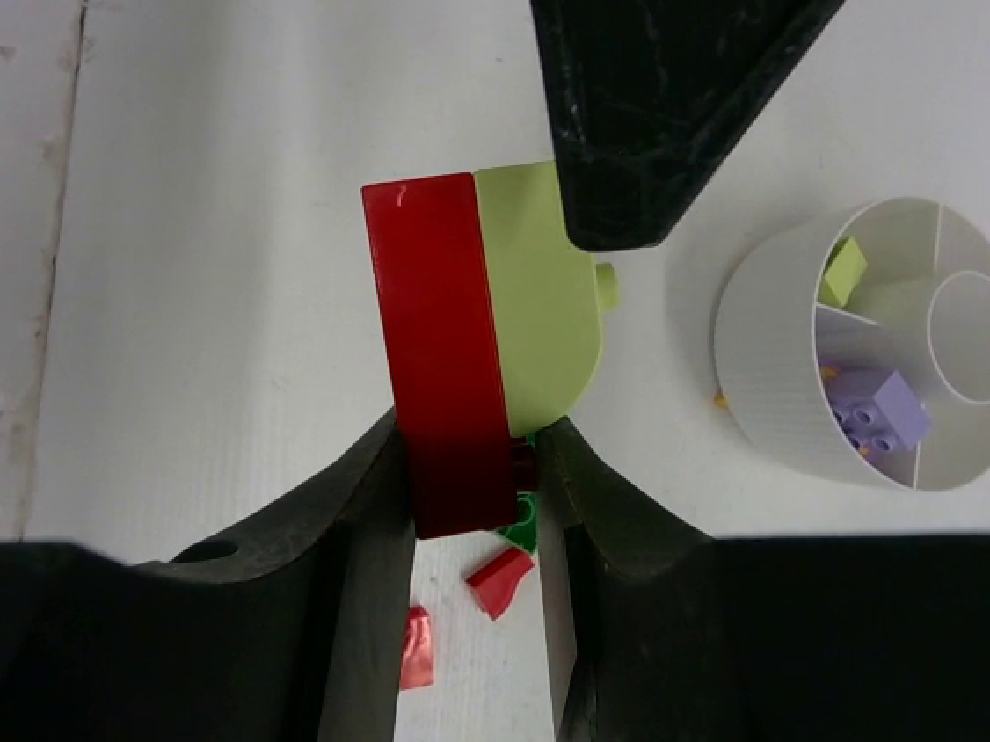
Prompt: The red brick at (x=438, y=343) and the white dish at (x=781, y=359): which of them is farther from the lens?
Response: white dish

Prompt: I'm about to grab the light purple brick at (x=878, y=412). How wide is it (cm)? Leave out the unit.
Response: 3.4

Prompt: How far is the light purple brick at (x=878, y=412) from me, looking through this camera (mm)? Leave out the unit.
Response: 301

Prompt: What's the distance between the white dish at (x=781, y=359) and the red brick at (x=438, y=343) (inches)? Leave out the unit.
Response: 10.1

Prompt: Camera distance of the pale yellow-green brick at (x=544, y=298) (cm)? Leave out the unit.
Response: 12.2

